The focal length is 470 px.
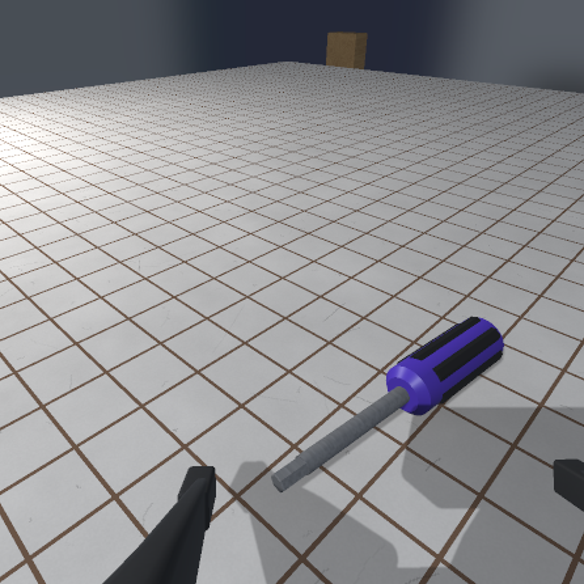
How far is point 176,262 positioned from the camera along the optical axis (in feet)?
0.89

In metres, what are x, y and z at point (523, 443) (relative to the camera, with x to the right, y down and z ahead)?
(0.080, 0.052, 0.170)

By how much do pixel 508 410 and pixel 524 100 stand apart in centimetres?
67.4

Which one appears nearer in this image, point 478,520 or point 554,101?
point 478,520

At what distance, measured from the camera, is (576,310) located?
240 millimetres

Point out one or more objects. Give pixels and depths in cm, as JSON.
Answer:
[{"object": "screwdriver", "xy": [410, 389], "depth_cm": 16.8}]

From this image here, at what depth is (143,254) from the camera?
278 mm

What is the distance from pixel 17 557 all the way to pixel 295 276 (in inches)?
6.87

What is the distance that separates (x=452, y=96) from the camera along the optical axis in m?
0.73

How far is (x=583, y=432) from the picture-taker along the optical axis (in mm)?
175

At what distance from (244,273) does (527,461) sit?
0.16 meters

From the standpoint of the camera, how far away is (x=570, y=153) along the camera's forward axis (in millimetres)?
474

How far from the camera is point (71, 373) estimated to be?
19.0 centimetres

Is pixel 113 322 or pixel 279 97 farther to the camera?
pixel 279 97

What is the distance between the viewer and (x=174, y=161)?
434 millimetres

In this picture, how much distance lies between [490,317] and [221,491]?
15.4 cm

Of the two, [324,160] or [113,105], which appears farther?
[113,105]

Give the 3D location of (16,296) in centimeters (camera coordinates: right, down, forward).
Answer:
(-14.3, 0.2, 23.6)
